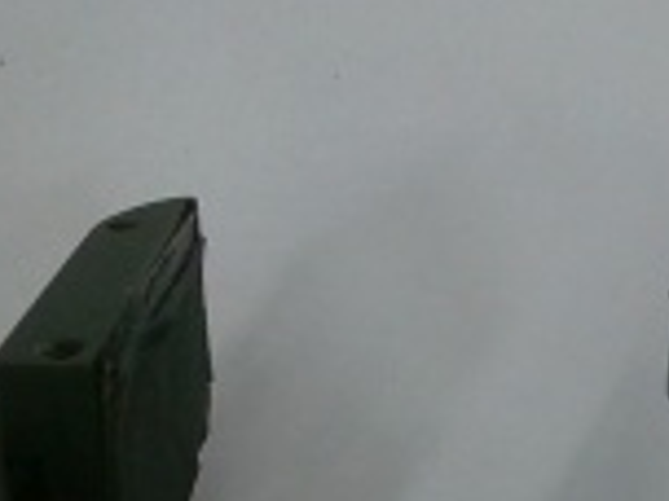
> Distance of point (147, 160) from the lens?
Roughly 5.6 inches.
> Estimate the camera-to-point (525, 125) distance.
Roughly 6.1 inches.
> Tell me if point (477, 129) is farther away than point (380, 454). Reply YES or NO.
YES.
